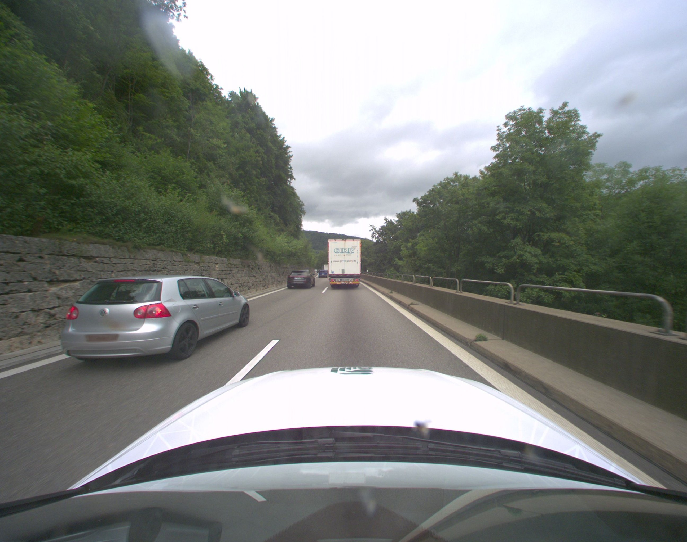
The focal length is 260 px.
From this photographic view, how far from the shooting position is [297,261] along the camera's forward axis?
38575 mm

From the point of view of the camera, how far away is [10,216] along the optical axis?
5.35 m

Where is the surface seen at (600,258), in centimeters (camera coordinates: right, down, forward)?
(1201, -53, 1222)

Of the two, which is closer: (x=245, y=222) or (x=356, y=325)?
(x=356, y=325)

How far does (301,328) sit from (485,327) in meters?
4.51

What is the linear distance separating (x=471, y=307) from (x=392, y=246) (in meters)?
49.3

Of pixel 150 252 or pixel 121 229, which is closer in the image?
pixel 121 229

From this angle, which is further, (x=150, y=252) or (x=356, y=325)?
(x=150, y=252)

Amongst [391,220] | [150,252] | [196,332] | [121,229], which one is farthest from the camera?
[391,220]

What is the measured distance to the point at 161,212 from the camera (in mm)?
9407

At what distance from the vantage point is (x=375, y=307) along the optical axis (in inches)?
407

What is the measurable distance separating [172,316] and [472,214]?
16.1 m

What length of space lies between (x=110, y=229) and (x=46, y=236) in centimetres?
130

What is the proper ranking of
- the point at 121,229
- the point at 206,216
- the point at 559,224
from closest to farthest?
the point at 121,229, the point at 206,216, the point at 559,224

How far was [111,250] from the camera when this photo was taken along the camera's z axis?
7355 millimetres

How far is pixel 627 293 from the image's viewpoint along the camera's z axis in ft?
37.0

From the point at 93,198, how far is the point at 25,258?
2288mm

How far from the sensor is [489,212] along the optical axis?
48.8 feet

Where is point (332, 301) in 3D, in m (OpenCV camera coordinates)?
(-0.78, 1.55, 12.49)

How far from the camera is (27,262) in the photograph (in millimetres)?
5429

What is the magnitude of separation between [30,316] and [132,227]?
3.85m

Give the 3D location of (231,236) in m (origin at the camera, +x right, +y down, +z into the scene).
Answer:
(-6.80, -1.88, 14.99)

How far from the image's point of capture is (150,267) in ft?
28.4
